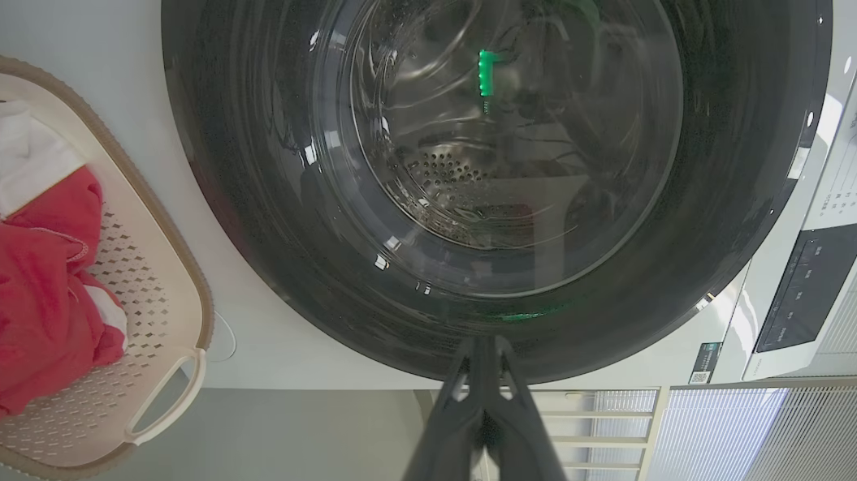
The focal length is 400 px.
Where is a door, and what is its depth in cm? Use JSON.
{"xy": [231, 202], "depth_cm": 33.3}
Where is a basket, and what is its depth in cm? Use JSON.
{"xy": [167, 268], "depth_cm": 40.4}
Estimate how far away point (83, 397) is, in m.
0.354
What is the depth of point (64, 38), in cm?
30.7
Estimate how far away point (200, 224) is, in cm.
39.2
